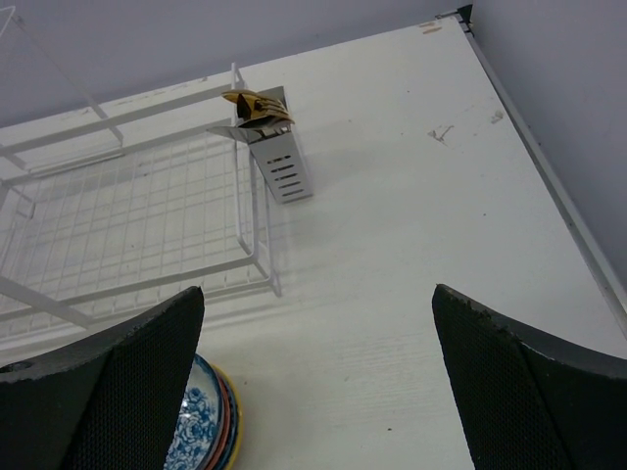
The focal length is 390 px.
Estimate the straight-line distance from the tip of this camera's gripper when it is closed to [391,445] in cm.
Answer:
26.5

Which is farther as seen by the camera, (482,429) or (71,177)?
(71,177)

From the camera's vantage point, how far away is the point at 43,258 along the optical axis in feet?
1.765

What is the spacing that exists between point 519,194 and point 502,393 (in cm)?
41.2

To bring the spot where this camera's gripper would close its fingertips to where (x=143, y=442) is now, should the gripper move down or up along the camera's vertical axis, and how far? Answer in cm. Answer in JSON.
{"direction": "down", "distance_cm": 3.5}

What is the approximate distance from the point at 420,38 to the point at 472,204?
1.105 feet

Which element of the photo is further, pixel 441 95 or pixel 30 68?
pixel 30 68

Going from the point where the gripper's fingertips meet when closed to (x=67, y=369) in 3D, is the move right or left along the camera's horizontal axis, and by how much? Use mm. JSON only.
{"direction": "left", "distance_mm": 48}

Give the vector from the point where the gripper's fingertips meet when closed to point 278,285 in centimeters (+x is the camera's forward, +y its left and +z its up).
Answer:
(29.7, 4.8, -3.3)

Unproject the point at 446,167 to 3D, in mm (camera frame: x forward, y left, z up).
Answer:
(489, -159, 93)

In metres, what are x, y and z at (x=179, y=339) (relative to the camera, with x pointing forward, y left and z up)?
(0.126, 0.046, -0.032)

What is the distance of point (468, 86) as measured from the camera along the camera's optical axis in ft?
1.812

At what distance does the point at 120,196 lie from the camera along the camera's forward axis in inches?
22.54

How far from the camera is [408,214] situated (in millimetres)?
463

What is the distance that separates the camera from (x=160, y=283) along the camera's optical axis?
364 mm

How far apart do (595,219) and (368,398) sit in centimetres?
32.9

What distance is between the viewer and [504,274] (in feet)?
1.327

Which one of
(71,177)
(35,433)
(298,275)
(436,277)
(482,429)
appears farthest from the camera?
(71,177)

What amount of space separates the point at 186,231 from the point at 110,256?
4.38 inches

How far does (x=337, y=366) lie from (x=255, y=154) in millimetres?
239

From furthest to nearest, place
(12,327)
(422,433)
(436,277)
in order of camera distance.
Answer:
1. (12,327)
2. (436,277)
3. (422,433)

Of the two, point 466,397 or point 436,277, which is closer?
point 466,397

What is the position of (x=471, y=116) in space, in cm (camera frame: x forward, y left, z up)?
(52.4, -20.6, 17.1)

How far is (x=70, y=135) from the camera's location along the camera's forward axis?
20.47 inches

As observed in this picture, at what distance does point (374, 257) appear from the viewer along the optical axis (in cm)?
44.3

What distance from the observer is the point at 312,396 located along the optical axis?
0.378m

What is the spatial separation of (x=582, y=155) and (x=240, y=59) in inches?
21.99
